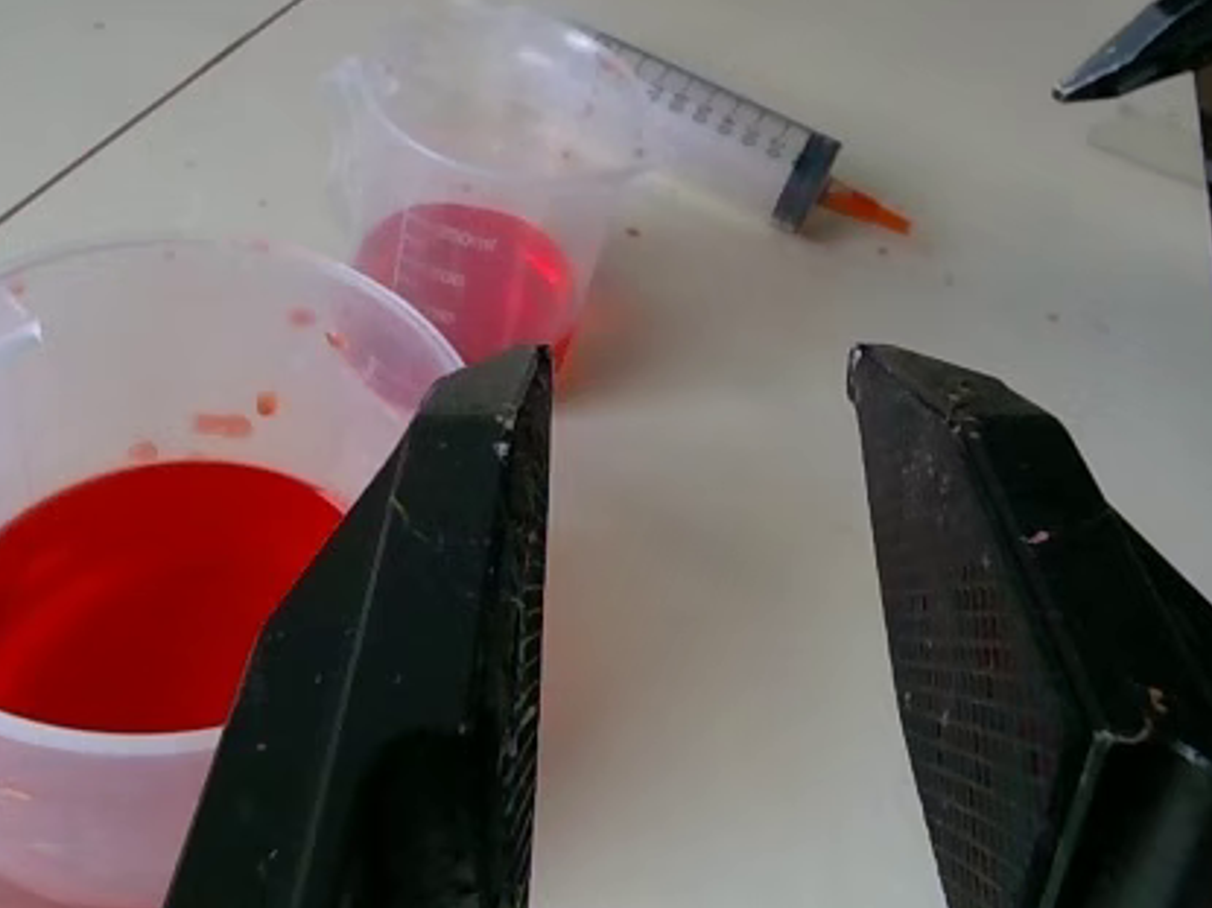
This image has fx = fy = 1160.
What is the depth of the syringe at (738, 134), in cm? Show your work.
Actual size ≈ 3.5 cm
Edge pixels: (712, 192), (754, 102)
Apparent size = sqrt((754 - 712)^2 + (192 - 102)^2) = 99 px
Distance = focal length * actual size / apparent size = 1160 * 3.5 / 99 = 41.0 cm
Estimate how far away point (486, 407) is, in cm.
8.2
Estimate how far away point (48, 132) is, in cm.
36.0
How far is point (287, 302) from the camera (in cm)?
21.0
